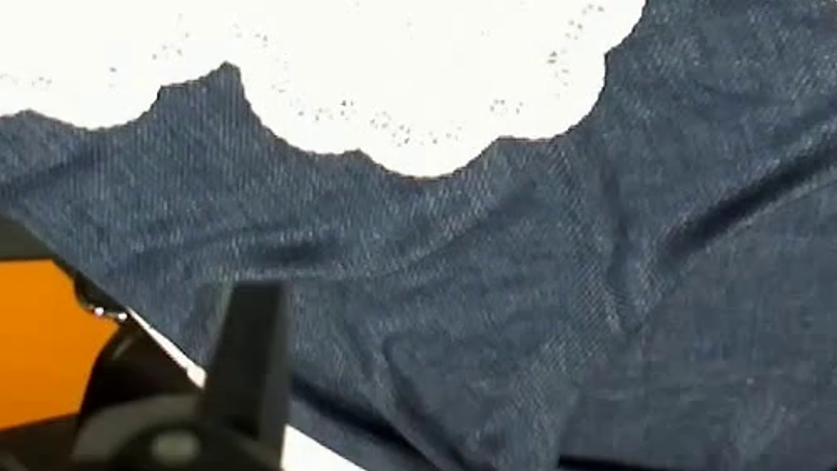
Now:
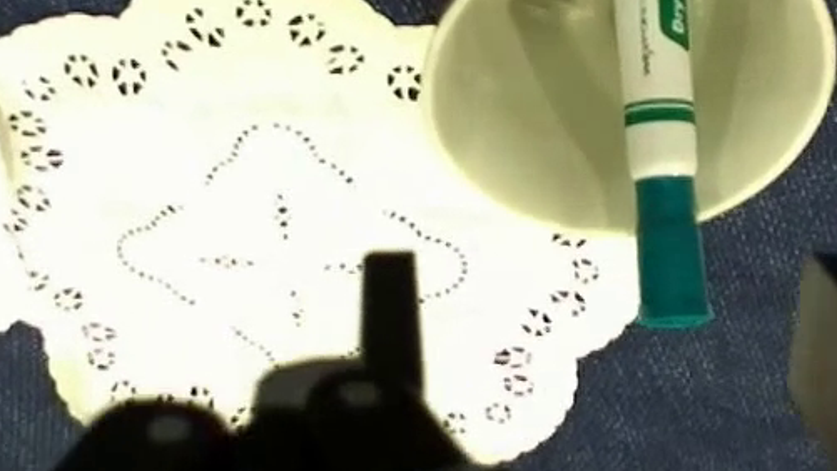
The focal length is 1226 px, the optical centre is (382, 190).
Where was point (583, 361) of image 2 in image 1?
[608, 56]
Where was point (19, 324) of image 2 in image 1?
[225, 64]
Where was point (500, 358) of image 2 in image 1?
[551, 58]
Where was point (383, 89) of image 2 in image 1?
out of view
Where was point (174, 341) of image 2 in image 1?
[329, 67]
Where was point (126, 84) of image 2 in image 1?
out of view
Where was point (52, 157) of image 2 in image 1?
out of view
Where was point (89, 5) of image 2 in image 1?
out of view
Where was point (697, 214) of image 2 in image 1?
out of view
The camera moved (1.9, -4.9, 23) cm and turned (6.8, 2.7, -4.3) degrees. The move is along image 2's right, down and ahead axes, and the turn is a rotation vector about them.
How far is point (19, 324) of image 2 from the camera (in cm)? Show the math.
In image 1: (225, 64)
Lens distortion: small
Corrected for the turn = (225, 64) rotated by (-6.8, -2.7, 4.3) degrees = (171, 196)
Shift in x = 171 − 19 = 152 px
Pixels from centre = 171 − 382 = -211 px
Depth = (focal length × move right − pixels from centre × move ahead) ÷ shift = (1226 × 1.9 − (-211) × 23) ÷ 152 = (2329.4 − (-4853)) ÷ 152 = 7182.4 ÷ 152 = 47.3 cm
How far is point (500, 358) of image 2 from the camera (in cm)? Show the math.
In image 1: (551, 58)
Lens distortion: small
Corrected for the turn = (551, 58) rotated by (-6.8, -2.7, 4.3) degrees = (496, 215)
Shift in y = 215 − 358 = -143 px
Pixels from centre = 215 − 190 = 25 px
Depth = (focal length × move down − pixels from centre × move ahead) ÷ shift = (1226 × (-4.9) − 25 × 23) ÷ (-143) = (-6007.4 − 575) ÷ (-143) = -6582.4 ÷ (-143) = 46.0 cm
